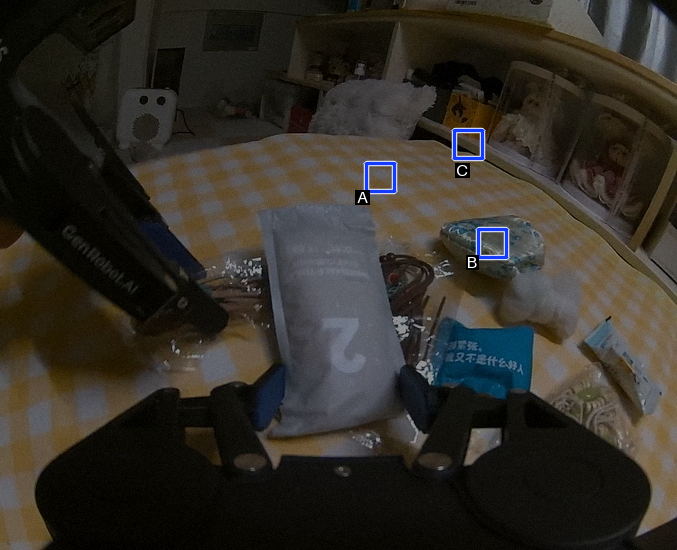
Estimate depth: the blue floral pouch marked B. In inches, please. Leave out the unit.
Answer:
8.5
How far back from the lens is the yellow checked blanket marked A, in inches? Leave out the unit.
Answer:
13.7
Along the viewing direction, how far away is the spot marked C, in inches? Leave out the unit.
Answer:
22.1
